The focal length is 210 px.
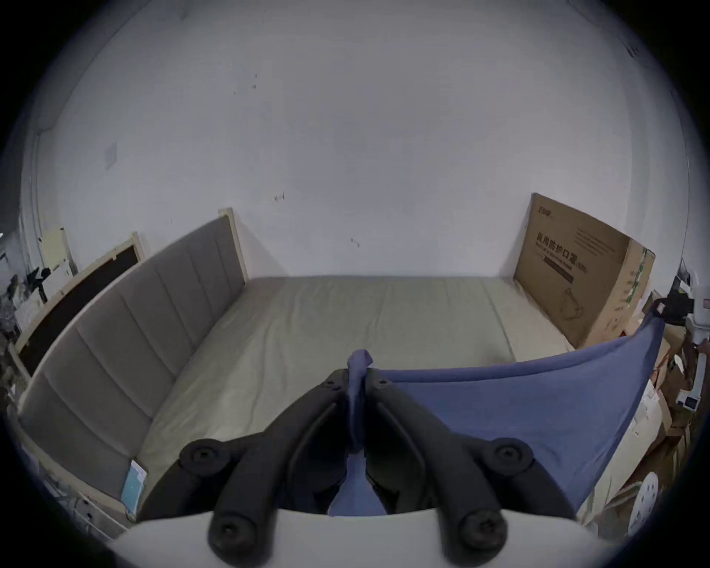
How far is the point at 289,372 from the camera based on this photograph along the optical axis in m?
0.544

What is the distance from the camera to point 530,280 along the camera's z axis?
33.78 inches

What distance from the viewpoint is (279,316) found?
0.758m

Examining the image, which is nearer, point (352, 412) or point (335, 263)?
point (352, 412)

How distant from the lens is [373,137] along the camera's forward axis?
706 millimetres

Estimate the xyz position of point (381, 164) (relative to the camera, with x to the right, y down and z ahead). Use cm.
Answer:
(10.8, -49.0, 76.4)

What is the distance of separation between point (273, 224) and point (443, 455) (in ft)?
3.304

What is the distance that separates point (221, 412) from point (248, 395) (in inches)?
3.70

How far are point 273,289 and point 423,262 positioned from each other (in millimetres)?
722

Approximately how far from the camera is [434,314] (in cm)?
74.8

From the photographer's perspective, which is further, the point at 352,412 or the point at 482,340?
the point at 482,340

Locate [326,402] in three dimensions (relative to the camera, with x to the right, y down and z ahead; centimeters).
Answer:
(-1.2, 4.9, 7.8)

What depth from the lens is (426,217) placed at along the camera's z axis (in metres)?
0.871

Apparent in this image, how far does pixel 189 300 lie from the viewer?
0.584 m

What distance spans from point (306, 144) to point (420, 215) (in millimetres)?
572

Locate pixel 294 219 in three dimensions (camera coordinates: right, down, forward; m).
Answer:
(-0.276, -0.294, 0.894)

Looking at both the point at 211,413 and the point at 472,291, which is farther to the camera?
the point at 472,291

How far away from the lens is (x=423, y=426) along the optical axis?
60mm

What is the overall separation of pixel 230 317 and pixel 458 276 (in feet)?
3.564

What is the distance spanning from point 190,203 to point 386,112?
104.0cm

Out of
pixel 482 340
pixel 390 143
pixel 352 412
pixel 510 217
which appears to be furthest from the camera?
pixel 510 217

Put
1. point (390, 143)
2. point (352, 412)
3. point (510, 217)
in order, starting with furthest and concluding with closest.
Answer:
point (510, 217) → point (390, 143) → point (352, 412)

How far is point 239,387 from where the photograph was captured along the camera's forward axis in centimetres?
48.6
